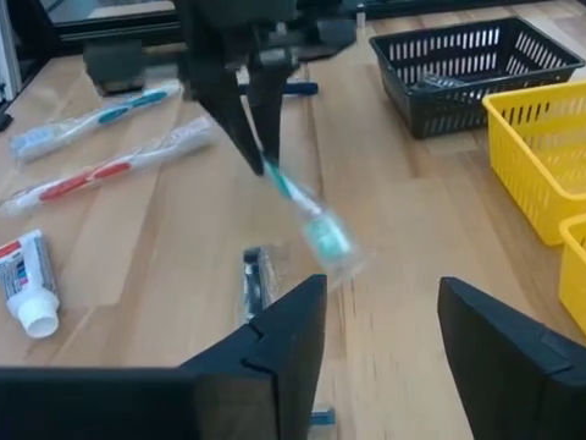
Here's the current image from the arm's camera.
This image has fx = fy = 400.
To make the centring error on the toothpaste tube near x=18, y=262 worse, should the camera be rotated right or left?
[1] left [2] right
[2] right
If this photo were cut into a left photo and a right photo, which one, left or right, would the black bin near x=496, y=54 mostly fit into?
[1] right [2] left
[1] right
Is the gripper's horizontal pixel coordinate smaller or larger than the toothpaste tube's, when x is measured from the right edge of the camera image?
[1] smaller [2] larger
[1] smaller
